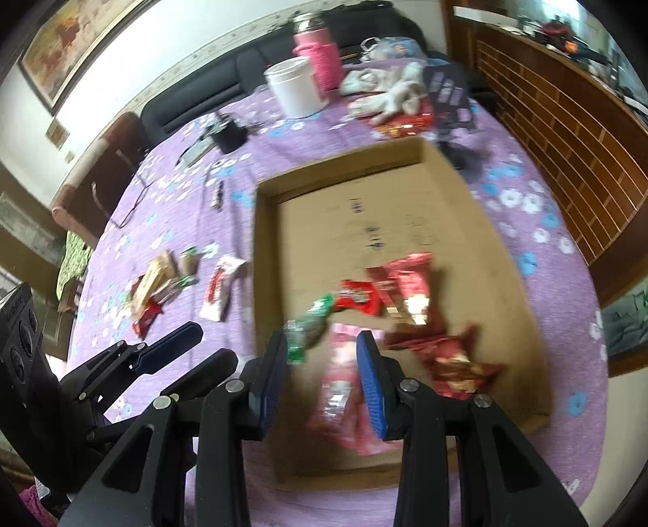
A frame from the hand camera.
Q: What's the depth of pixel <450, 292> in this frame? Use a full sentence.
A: In camera coordinates, pixel <450, 292> has a depth of 192 millimeters.
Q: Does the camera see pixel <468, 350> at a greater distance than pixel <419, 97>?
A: No
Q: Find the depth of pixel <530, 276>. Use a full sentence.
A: The camera is separated from pixel <530, 276> by 169 millimeters.
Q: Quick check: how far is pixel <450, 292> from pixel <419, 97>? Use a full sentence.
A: As the crow flies, pixel <450, 292> to pixel <419, 97> is 315 millimeters.
